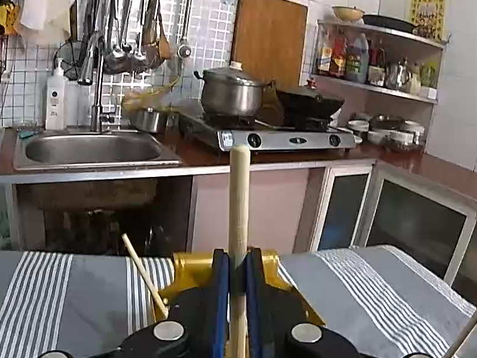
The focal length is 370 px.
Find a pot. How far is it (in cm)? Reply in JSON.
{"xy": [231, 92], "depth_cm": 135.1}
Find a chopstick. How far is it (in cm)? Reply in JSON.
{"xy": [151, 287], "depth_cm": 32.1}
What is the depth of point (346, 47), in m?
1.94
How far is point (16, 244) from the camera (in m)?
0.92
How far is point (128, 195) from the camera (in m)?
1.15
